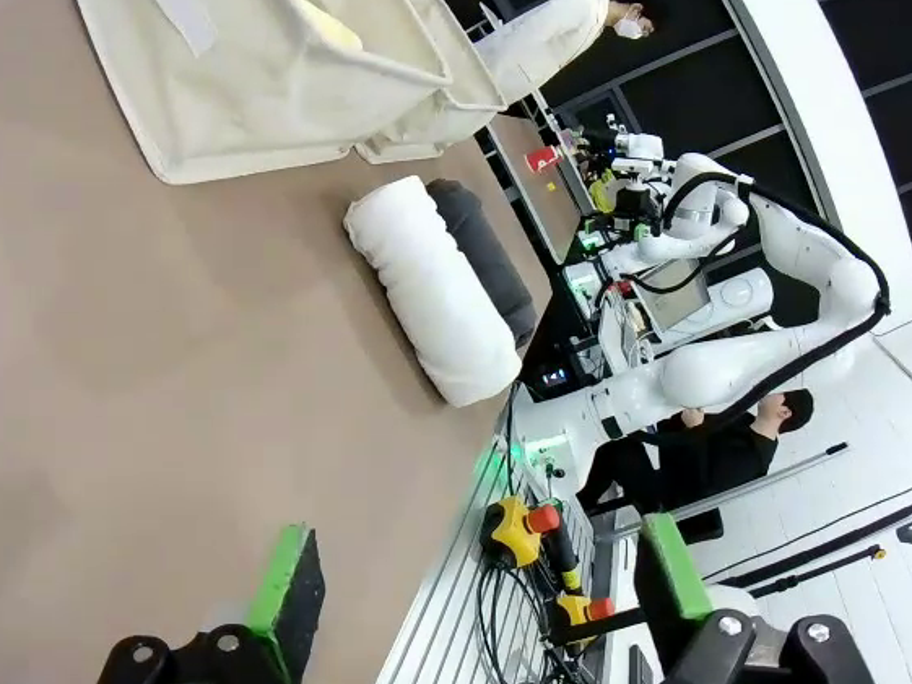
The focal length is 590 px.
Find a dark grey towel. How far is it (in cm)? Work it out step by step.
Location: (459, 205)
Edge pixels: (444, 178), (529, 337)
Size in pixels = sqrt((529 - 444)**2 + (337 - 178)**2) = 180 px
True size ~ 20.6 cm
Distance from the camera = focal length * true size / size in pixels = 590 * 20.6 / 180 = 67.5 cm
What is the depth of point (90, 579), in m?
0.199
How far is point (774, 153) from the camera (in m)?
3.831
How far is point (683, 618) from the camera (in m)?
0.113
